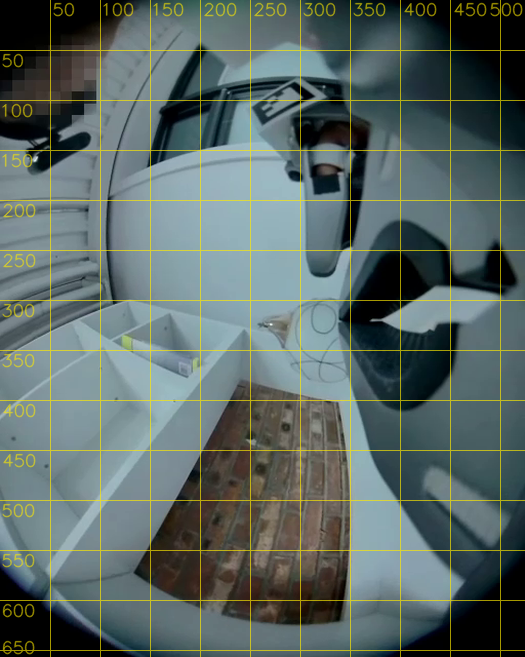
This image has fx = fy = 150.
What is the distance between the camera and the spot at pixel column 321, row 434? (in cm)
48.0 centimetres

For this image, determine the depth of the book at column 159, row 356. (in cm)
34.0 centimetres

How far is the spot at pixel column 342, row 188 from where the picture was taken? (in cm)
7.8 centimetres

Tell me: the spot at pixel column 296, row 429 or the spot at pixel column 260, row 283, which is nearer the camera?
The spot at pixel column 296, row 429

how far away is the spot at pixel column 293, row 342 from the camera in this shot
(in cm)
20.3 centimetres

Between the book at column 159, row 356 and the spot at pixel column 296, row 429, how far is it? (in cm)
51.9 centimetres

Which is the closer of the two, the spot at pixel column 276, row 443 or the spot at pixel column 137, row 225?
The spot at pixel column 276, row 443

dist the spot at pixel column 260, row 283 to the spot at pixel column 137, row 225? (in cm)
103.3 centimetres

